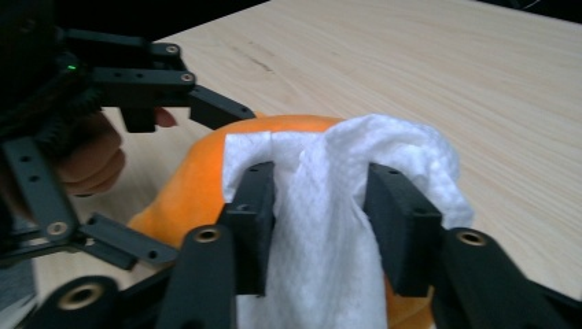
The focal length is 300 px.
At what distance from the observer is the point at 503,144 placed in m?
0.240

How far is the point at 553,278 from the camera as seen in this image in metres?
0.167

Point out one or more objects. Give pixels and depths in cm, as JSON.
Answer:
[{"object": "orange plush", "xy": [198, 178], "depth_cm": 11.5}, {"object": "wipe", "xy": [330, 226], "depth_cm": 8.7}]

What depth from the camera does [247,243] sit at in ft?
0.236

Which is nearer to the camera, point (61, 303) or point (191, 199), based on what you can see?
point (61, 303)

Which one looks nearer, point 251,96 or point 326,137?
point 326,137

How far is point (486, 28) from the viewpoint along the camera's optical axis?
0.382 m

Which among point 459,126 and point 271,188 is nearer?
point 271,188

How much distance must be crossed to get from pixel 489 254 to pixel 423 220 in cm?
1.4

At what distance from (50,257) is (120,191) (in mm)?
63

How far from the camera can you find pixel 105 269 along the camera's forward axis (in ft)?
0.642

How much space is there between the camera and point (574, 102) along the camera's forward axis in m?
0.269

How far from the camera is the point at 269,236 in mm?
86

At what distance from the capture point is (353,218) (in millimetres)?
93

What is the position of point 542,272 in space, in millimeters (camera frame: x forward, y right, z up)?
(170, 144, -62)

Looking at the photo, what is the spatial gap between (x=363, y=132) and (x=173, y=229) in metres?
0.087

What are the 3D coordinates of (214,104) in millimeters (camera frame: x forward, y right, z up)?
(161, -41, 32)

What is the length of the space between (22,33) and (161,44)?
62 mm
